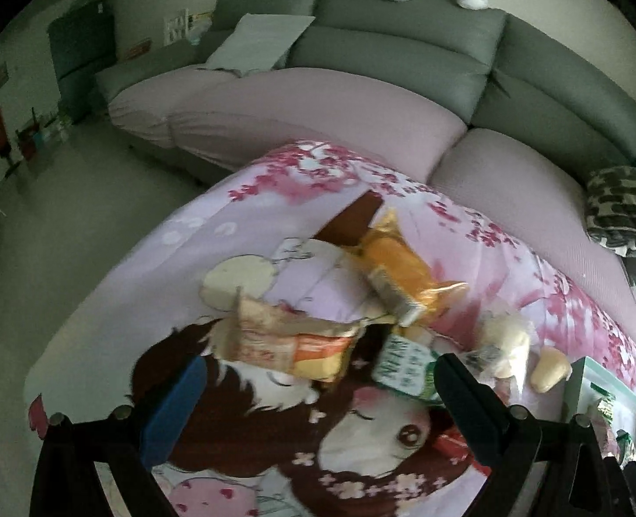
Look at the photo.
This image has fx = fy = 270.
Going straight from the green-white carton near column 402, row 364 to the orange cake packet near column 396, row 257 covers 3.3 inches.
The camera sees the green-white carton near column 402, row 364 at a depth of 7.3 inches.
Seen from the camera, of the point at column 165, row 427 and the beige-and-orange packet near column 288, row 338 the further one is the beige-and-orange packet near column 288, row 338.
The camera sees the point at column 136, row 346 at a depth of 7.4 inches.
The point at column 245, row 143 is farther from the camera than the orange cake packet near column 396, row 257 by 14.5 inches.
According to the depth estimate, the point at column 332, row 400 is 7.4 inches from the camera.
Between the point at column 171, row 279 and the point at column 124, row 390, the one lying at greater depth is the point at column 171, row 279.
